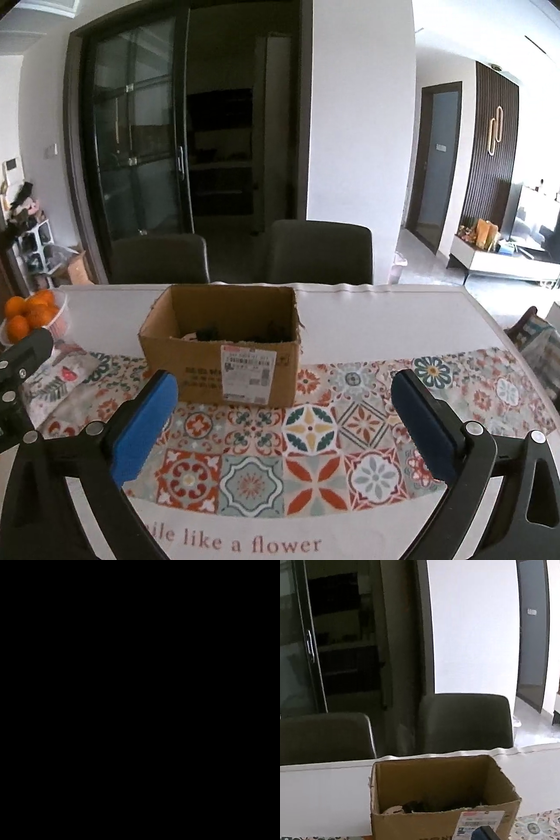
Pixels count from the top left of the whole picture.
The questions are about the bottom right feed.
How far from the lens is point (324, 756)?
74.9cm

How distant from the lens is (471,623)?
59.15 inches

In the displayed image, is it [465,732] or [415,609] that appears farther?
[415,609]

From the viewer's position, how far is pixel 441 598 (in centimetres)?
142.0

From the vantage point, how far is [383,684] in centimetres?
175.9

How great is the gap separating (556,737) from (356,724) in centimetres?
247.5

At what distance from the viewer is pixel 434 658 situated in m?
1.532

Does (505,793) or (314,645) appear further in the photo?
(314,645)

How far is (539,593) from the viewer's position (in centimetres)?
320.1

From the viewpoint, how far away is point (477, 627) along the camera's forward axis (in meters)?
1.519

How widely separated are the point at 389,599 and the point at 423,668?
1.697 ft

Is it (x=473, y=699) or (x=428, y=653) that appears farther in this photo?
(x=428, y=653)

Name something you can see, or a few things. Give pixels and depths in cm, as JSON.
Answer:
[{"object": "table", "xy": [305, 790], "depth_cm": 58.3}, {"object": "open cardboard box", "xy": [445, 826], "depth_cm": 33.8}]

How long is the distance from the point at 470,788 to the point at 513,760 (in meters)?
0.304

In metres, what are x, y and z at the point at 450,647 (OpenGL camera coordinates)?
(0.195, 0.325, -1.529)

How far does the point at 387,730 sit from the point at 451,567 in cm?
125.4

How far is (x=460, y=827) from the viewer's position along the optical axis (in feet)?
1.129

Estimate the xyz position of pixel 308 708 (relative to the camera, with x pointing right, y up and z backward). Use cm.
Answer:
(-75.9, -3.9, -159.7)
